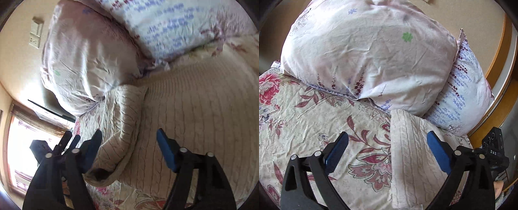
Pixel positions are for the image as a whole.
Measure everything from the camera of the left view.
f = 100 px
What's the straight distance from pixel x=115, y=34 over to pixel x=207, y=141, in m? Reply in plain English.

A string stretched from pixel x=115, y=34 to pixel x=207, y=141 would measure 0.253 m.

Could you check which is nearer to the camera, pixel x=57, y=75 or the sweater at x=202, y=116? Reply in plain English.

Looking at pixel x=57, y=75 and the sweater at x=202, y=116, what sits nearer the lens is the sweater at x=202, y=116.

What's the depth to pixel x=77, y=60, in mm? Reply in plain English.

The camera is separated from pixel x=77, y=60 by 208 mm.

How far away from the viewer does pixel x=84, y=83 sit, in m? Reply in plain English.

Pixel x=84, y=83 sits 0.266 m from the camera.

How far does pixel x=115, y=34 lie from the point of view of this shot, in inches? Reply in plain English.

The range from the camera to pixel x=115, y=34 is 7.0 in.

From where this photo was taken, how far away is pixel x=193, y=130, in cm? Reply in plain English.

Pixel x=193, y=130 appears at a camera distance of 11.0 cm.

